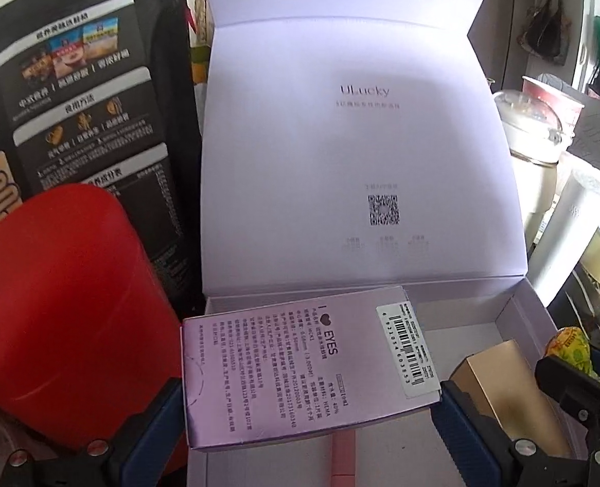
The distance between the camera and the spot at (365, 24) comes out to 214 mm.
The real-world distance between the small purple carton at pixel (290, 372) and the spot at (426, 101) is approximately 203 mm.
Of the spot at (535, 347) and the slim pink stick at pixel (342, 485), the one farther from the camera is the spot at (535, 347).
The camera sees the small purple carton at pixel (290, 372) at a depth of 100 mm.
The z-distance from the camera to the spot at (248, 383) is 97 mm.
The distance of the smooth red cylinder tin at pixel (53, 315) from the slim pink stick at pixel (342, 485) is about 155 mm.
The lilac gift box at pixel (530, 315) is at a depth of 175 mm.
